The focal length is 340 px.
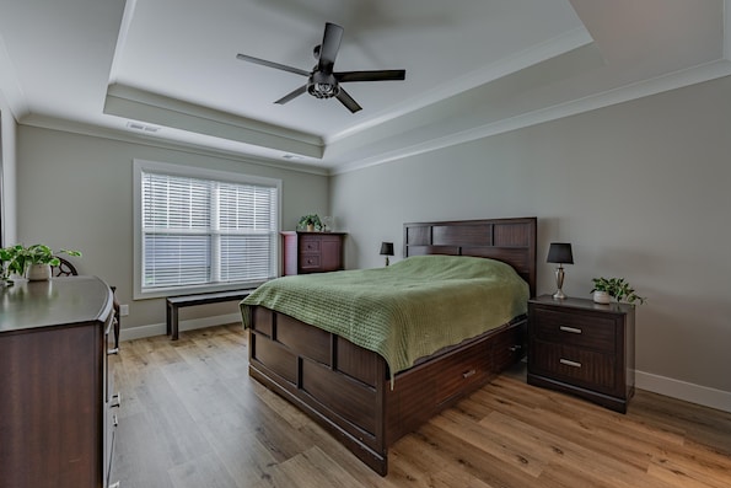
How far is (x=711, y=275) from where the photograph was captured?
2647 mm

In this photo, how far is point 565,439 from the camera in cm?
221

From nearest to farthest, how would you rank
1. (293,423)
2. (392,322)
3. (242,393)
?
(392,322)
(293,423)
(242,393)

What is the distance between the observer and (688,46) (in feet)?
7.77

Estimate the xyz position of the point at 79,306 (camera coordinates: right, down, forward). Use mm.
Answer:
(-1137, 248, 1354)

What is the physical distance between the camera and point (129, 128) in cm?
398

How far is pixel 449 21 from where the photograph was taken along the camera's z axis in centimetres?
248

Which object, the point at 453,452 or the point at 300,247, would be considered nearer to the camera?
the point at 453,452

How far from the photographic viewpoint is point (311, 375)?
248 centimetres

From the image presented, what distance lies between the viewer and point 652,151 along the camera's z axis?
2.91 metres

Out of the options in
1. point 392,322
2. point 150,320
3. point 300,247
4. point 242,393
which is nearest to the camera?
point 392,322

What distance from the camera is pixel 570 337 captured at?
2.81 metres

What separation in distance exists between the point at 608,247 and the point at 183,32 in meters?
3.99

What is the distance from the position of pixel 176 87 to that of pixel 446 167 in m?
3.22

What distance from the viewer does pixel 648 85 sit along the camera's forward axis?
9.43 feet

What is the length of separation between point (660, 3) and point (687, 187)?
4.90ft

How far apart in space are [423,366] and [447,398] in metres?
0.46

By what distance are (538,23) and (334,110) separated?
7.63 feet

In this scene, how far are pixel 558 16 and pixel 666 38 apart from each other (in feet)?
2.31

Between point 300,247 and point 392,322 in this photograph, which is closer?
point 392,322

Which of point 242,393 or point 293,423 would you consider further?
point 242,393

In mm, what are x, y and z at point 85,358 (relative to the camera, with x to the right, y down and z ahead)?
(-922, 376, 1123)

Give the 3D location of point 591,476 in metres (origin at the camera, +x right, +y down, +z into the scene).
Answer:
(1.22, 1.26, 1.87)
